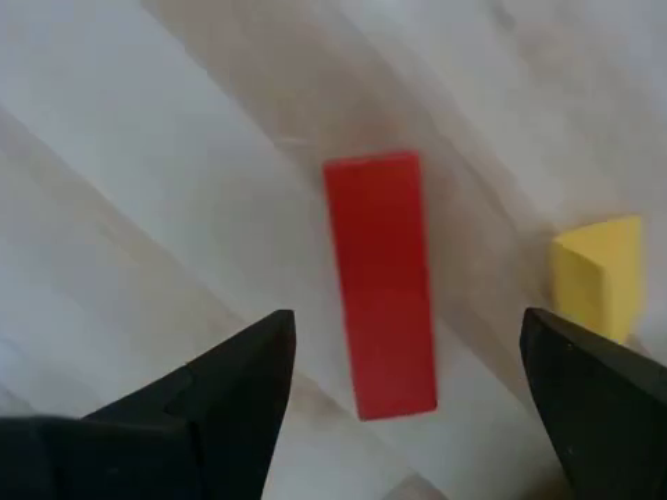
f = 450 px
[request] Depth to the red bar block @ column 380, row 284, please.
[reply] 12.5 cm.
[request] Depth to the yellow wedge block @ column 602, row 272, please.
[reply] 12.6 cm.
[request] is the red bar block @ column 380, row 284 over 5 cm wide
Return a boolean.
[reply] False
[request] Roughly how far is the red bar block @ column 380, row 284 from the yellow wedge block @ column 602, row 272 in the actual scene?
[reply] 6.2 cm.
